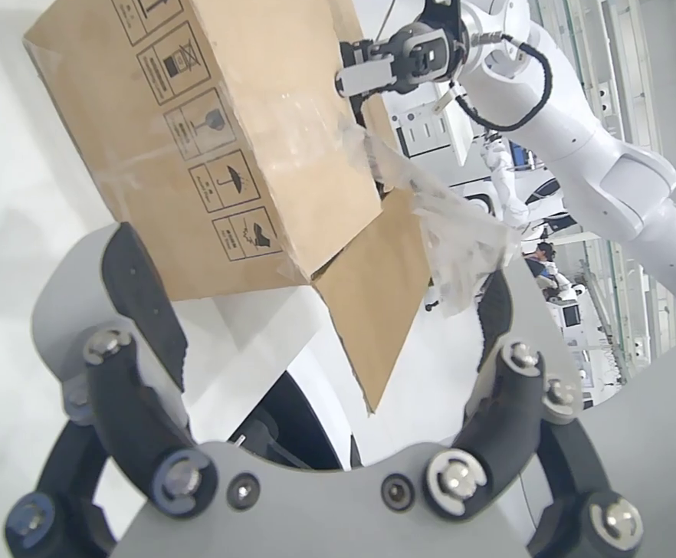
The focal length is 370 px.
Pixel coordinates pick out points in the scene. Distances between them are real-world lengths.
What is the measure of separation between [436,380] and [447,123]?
6.888ft

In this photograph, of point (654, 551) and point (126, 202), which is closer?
point (126, 202)

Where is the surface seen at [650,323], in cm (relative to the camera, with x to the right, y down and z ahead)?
(486.1, 71.4, 578.0)

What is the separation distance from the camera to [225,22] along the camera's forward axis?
0.636 feet

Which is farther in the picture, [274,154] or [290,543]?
[274,154]

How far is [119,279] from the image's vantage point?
0.089 metres

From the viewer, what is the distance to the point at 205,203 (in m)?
0.247

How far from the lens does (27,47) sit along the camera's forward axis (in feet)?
0.774

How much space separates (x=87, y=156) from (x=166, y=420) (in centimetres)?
28.4

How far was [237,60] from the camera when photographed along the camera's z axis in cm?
20.2

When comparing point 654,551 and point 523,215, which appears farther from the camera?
point 523,215

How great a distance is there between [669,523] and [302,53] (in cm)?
57.5

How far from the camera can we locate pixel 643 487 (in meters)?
0.408

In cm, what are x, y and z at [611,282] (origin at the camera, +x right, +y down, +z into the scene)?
(428.5, 6.1, 582.5)

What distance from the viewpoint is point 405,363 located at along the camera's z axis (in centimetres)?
254.4

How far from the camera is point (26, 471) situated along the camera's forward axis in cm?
21.6

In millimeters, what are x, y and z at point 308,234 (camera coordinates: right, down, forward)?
(-20, -31, 254)

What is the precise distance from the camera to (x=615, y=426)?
482 mm

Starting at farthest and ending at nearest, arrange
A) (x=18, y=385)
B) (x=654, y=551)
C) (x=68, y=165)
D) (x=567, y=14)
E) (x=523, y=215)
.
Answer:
1. (x=567, y=14)
2. (x=523, y=215)
3. (x=654, y=551)
4. (x=68, y=165)
5. (x=18, y=385)

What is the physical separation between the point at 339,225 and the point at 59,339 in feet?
0.720

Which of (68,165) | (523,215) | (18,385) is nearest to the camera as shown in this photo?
(18,385)

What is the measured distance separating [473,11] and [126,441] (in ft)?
1.424

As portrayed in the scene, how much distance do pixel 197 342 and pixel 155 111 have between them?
8.50 inches
